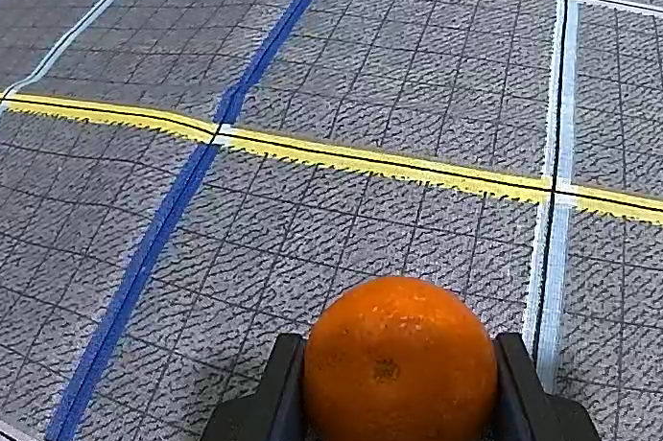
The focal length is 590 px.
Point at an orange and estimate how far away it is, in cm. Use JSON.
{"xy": [400, 374], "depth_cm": 9.8}
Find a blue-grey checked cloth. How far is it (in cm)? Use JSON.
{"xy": [496, 48], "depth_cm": 20.1}
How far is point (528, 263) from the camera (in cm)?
14.4
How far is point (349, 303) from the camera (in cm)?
10.7
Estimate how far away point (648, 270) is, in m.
0.140
